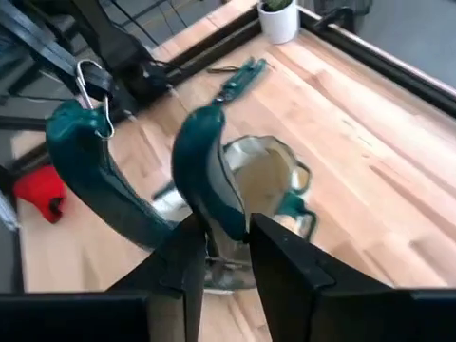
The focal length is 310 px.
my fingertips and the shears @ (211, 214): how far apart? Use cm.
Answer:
Approximately 1.8 centimetres.
